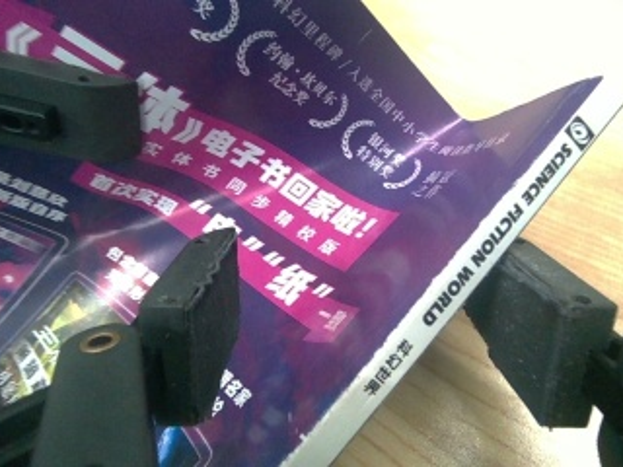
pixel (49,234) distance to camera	14.0 cm
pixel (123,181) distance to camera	13.5 cm
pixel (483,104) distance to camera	17.6 cm
